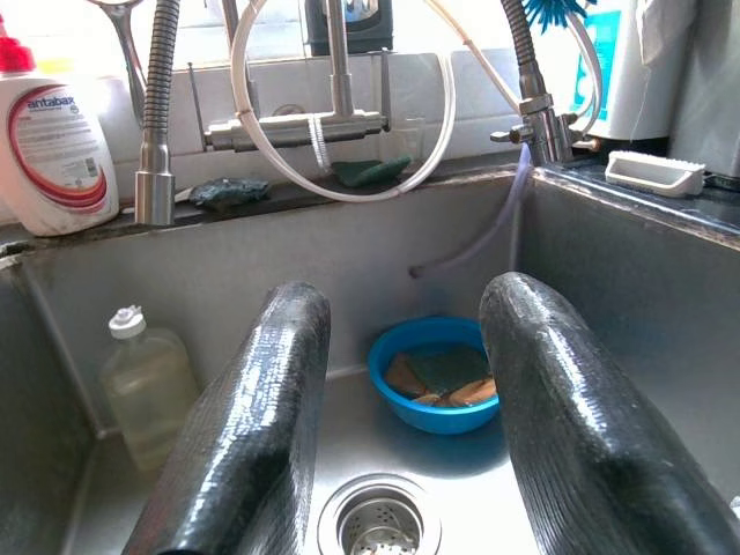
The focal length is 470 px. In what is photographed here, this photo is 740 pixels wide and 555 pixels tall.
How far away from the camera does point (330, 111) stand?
0.48 metres

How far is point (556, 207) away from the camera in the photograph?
0.47 m

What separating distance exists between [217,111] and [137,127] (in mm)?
84

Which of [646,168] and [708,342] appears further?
[646,168]

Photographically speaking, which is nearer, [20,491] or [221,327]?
[20,491]

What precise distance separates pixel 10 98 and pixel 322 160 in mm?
250

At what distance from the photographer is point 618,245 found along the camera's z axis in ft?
1.32

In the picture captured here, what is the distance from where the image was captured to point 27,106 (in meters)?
0.37

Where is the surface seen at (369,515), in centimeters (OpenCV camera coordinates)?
(-0.4, 21.3, 40.6)

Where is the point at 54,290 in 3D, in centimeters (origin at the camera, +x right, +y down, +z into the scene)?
(-28.9, 1.3, 41.3)

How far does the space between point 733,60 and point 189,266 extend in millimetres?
506

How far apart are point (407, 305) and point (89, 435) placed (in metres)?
0.36

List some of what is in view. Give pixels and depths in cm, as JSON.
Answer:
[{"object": "blue bowl", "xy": [433, 382], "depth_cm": 49.3}]

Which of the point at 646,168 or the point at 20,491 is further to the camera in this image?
the point at 646,168

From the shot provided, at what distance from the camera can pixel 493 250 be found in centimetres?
54.9

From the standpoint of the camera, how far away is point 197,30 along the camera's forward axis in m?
0.43

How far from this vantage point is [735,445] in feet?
1.08

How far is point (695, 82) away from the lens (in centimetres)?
40.5
